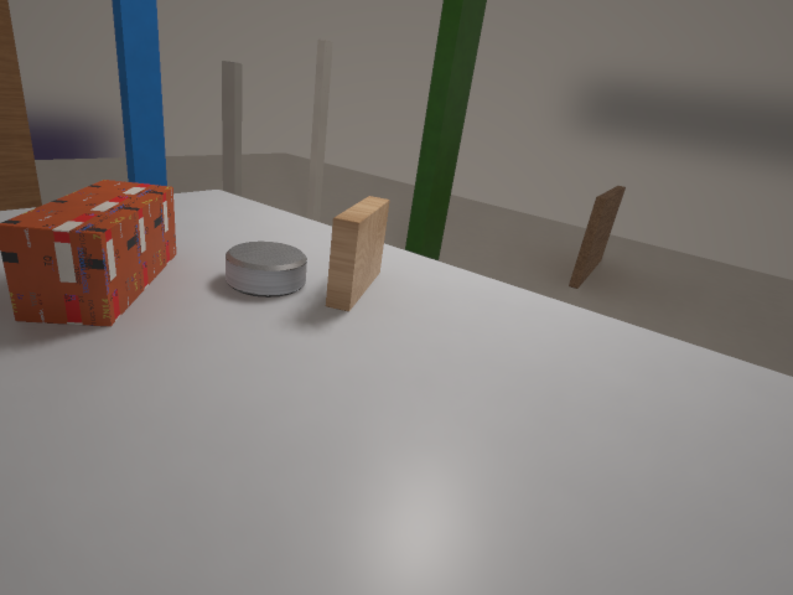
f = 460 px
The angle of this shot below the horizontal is 23°.
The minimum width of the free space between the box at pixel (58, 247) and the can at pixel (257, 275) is 68 millimetres.
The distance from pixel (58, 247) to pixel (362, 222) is 246 millimetres.
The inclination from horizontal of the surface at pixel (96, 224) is 0°.
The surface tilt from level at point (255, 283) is 90°.
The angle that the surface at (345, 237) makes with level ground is 90°.
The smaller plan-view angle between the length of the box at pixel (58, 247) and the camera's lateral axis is 83°.
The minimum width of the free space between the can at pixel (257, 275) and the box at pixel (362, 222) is 36 millimetres.
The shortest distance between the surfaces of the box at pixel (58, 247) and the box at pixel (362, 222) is 176 millimetres.
